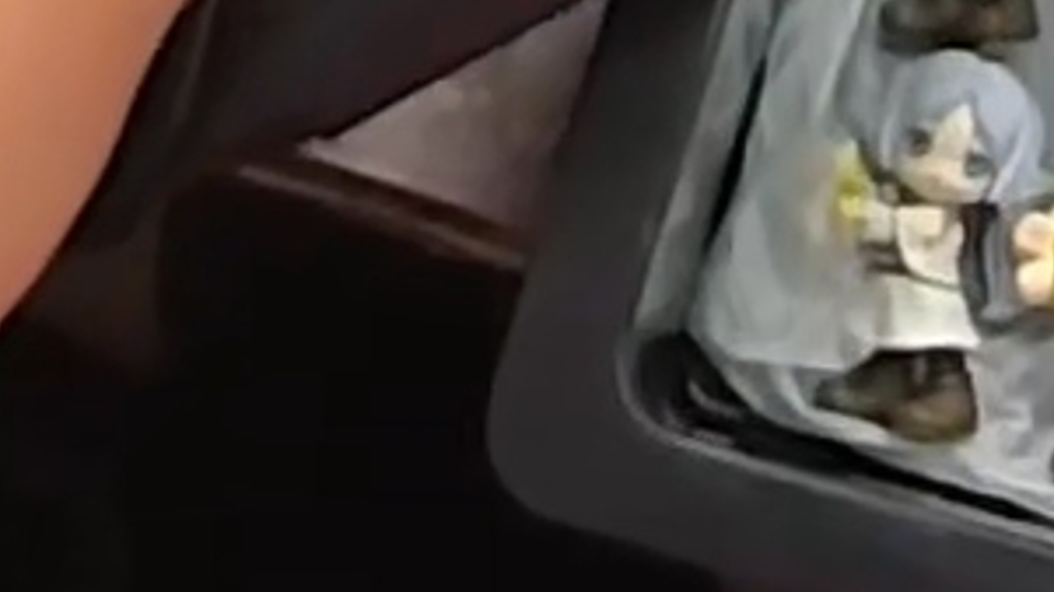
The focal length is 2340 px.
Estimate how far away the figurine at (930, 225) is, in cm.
38.2
